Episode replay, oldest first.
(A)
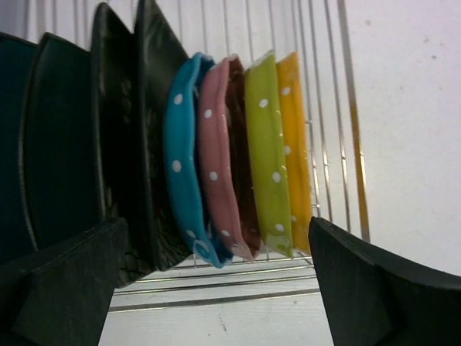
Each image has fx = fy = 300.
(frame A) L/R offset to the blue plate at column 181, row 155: 25 mm left
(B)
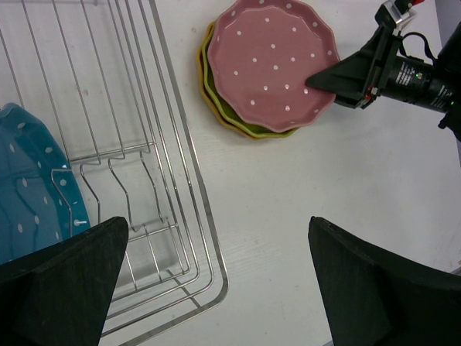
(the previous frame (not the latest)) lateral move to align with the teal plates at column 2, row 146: 139 mm left
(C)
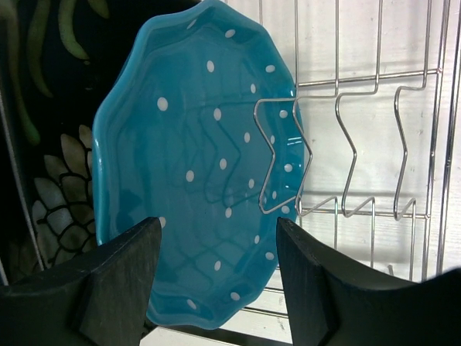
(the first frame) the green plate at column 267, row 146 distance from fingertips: 83 mm
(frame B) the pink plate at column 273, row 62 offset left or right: 70 mm right
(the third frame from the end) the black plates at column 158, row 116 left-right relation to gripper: left
